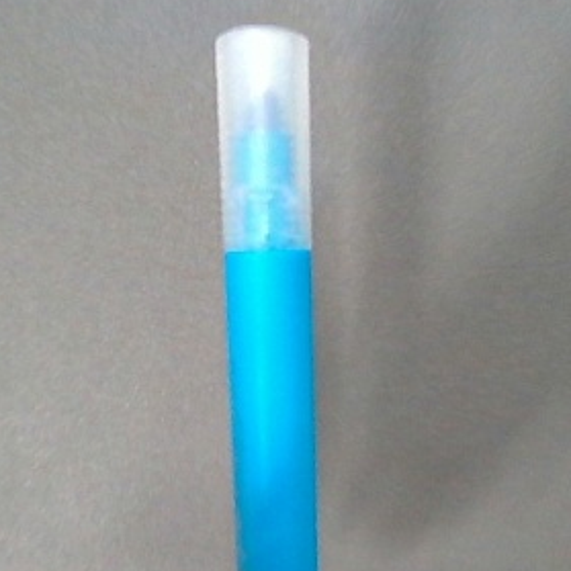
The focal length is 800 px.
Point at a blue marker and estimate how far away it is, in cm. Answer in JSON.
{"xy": [260, 60], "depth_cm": 12.5}
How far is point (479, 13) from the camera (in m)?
0.183
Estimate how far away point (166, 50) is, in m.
0.186
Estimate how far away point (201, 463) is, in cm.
20.6
